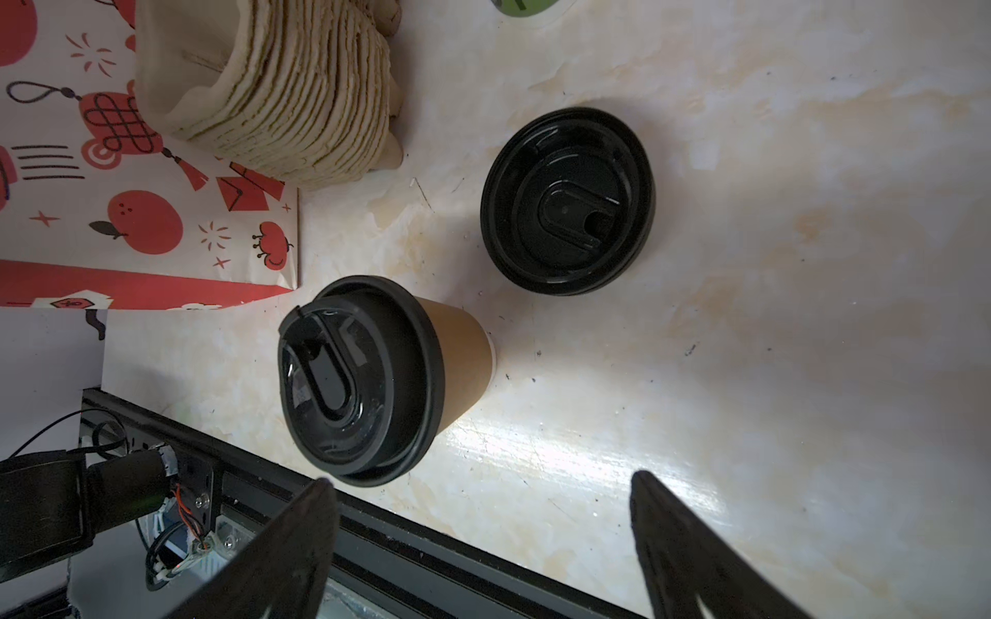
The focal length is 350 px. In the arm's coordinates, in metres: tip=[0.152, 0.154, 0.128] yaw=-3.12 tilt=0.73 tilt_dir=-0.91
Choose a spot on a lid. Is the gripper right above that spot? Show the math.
Lid: pixel (569, 185)
Where the gripper would land: (585, 412)
Gap right in the image ≈ -0.001 m
Gap up in the image ≈ 0.120 m
Image right, in the arm's axes = (cos(yaw), sin(yaw)) = (cos(-3.12), sin(-3.12)) = (-1.000, -0.022)
Image up, in the arm's axes = (-sin(yaw), cos(yaw)) = (0.022, -1.000)
Move = gap right × image right + gap up × image up = -0.001 × (-1.000, -0.022) + 0.120 × (0.022, -1.000) = (0.004, -0.120) m
New position = tip + move = (0.152, 0.154) + (0.004, -0.120) = (0.156, 0.034) m
Distance to move = √(0.004² + (-0.120)²) = 0.120 m
Lined up (within 0.02 m)? 0.120 ≥ 0.02, so no
